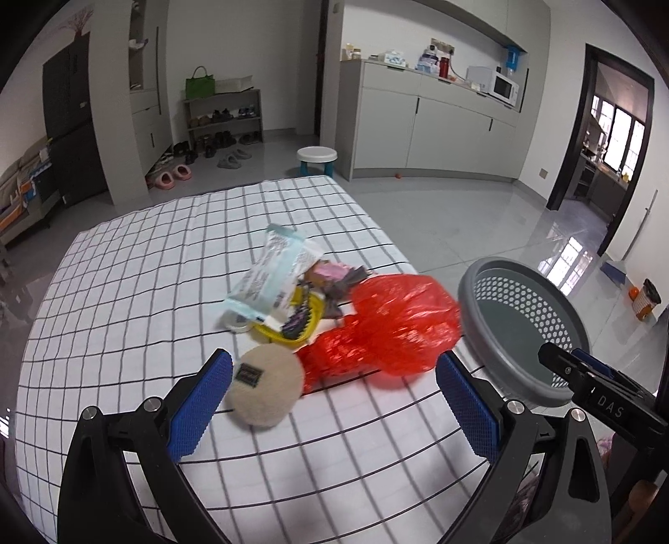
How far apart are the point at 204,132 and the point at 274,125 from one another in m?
0.799

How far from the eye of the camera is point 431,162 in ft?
5.599

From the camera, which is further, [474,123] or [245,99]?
[245,99]

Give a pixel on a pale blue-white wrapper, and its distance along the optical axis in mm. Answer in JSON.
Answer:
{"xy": [272, 276], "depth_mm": 253}

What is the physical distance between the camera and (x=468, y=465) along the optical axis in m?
0.167

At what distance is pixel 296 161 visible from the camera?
6.181 ft

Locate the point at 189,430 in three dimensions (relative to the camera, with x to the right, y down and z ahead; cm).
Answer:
(-4.8, 4.9, 6.4)

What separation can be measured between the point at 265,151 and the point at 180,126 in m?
1.163

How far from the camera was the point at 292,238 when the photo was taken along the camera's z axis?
0.898ft

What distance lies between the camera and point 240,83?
176.2 centimetres

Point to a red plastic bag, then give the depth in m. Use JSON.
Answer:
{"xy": [393, 327], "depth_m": 0.209}

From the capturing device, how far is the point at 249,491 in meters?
0.151

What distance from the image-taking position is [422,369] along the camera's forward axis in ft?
0.698

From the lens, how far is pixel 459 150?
5.556 ft

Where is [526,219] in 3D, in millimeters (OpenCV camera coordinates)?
(1512, -477, 1572)

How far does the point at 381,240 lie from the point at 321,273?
14.8cm

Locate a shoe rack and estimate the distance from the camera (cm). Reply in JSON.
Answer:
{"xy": [224, 121], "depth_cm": 201.8}

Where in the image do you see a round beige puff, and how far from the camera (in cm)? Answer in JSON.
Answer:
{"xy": [268, 389], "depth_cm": 18.2}

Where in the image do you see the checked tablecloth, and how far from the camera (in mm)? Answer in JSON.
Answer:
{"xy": [138, 293], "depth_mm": 289}

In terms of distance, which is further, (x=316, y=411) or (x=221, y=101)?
(x=221, y=101)

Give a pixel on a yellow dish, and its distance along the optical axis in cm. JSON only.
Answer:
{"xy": [315, 309], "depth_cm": 28.3}

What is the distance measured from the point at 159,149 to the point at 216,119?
0.660 m

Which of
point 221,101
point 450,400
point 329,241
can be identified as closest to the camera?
point 450,400
